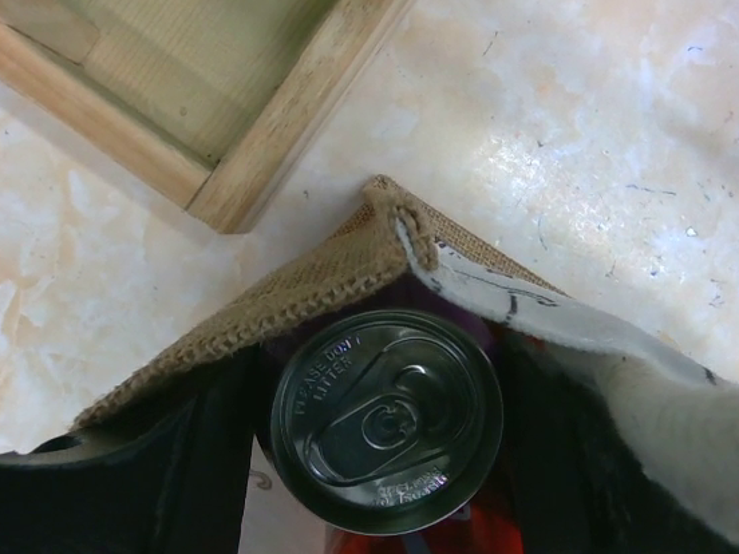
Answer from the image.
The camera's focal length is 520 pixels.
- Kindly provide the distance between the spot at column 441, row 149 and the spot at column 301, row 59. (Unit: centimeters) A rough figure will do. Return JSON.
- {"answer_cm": 8}
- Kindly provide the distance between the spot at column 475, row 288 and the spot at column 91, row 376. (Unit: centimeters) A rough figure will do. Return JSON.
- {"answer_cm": 20}
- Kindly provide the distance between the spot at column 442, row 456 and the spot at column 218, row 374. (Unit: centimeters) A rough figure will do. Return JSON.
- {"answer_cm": 5}
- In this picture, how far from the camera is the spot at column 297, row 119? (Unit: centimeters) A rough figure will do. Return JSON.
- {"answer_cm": 18}
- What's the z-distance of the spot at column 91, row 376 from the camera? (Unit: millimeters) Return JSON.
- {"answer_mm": 235}
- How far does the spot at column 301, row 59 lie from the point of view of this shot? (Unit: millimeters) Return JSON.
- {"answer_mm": 176}
